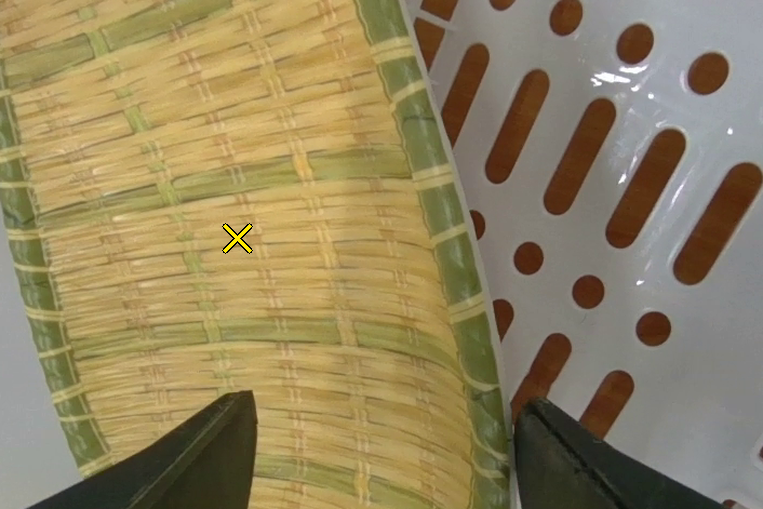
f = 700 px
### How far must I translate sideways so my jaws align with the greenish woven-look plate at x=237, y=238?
3.8 cm to the left

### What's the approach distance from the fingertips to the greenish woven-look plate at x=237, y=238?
5.5 cm

